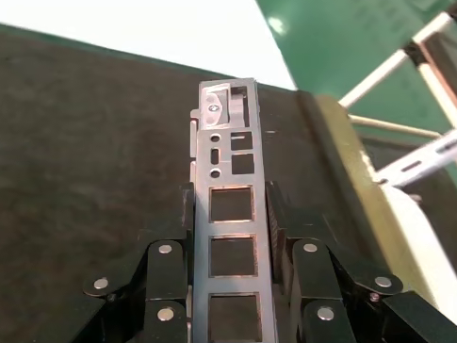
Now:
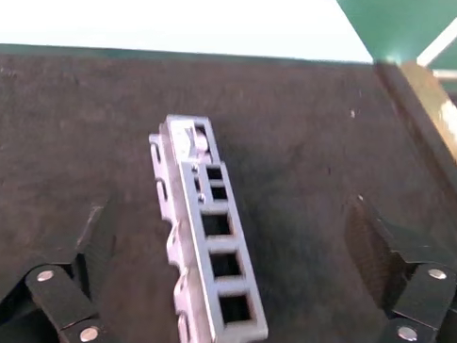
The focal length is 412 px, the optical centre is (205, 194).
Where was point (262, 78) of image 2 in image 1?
[192, 86]
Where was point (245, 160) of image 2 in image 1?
[164, 159]
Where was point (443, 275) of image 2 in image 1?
[315, 248]
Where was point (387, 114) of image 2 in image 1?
[300, 137]
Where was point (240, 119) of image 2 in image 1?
[167, 119]
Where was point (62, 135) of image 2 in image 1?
out of view
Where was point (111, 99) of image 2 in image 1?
[42, 80]
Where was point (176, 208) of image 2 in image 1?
moved
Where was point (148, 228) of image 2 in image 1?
[63, 206]
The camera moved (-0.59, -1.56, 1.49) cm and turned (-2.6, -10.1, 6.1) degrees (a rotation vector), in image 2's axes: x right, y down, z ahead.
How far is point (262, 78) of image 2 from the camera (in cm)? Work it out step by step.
Match in image 1: (192, 86)
Lens distortion: small
With the camera's turn undone = (192, 86) rotated by (2.6, 10.1, -6.1) degrees = (252, 63)
Disparity in y = 63 − 78 = -15 px
Pixels from centre = 63 − 194 = -131 px
Depth = (focal length × move down − pixels from centre × move ahead) / disparity = (412 × (-1.56) − (-131) × 1.49) / (-15) = (-642.72 − (-195.19)) / (-15) = -447.53 / (-15) = 29.8 cm
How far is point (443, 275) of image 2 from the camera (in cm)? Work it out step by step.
Match in image 1: (315, 248)
Lens distortion: small
With the camera's turn undone = (315, 248) rotated by (2.6, 10.1, -6.1) degrees = (401, 215)
Disparity in y = 215 − 275 = -60 px
Pixels from centre = 215 − 194 = 21 px
Depth = (focal length × move down − pixels from centre × move ahead) / disparity = (412 × (-1.56) − 21 × 1.49) / (-60) = (-642.72 − 31.29) / (-60) = -674.01 / (-60) = 11.2 cm
